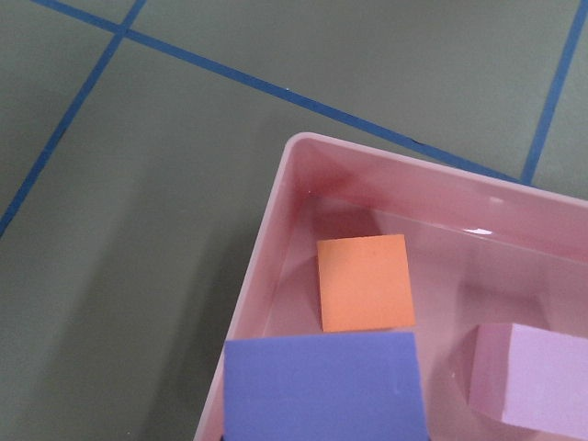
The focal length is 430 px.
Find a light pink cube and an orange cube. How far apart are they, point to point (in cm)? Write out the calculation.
Light pink cube: pixel (529, 372), depth ≈ 27.6 cm
Orange cube: pixel (366, 294), depth ≈ 29.2 cm
Gap in the image plane ≈ 11.4 cm
Depth gap = 29.2 − 27.6 = 1.6 cm
Straight-line distance = √(gap in the image plane² + depth gap²) = √(11.4² + 1.6²) = 11.5 cm
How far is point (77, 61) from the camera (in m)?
0.41
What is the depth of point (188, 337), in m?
0.35
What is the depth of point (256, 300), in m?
0.29
